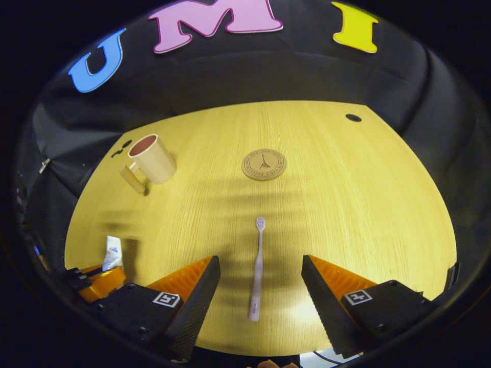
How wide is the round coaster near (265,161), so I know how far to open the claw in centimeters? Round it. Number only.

9

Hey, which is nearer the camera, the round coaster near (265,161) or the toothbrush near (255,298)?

toothbrush

